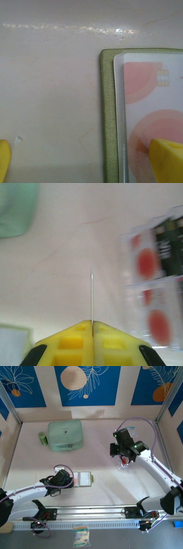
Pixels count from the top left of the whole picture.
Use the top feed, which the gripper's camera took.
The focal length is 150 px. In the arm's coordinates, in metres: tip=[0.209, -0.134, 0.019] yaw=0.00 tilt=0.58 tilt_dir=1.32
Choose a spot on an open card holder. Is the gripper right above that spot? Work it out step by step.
Open card holder: pixel (108, 114)
Going straight down, the gripper lands at: (77, 144)
Offset right in the image ≈ 0.021 m
Offset up in the image ≈ 0.019 m
Image right, in the arm's axes = (cos(yaw), sin(yaw)) = (cos(0.00), sin(0.00)) = (1.000, 0.000)
Image up, in the arm's axes = (-sin(yaw), cos(yaw)) = (0.000, 1.000)
Move = offset right * image right + offset up * image up = 0.021 * (1.000, 0.000) + 0.019 * (0.000, 1.000) = (0.021, 0.019) m
Goal = tip + move = (0.209, -0.134) + (0.021, 0.019) = (0.230, -0.115) m
Distance to move = sqrt(0.021^2 + 0.019^2) = 0.028 m
Lined up (within 0.02 m)? 0.028 >= 0.02, so no
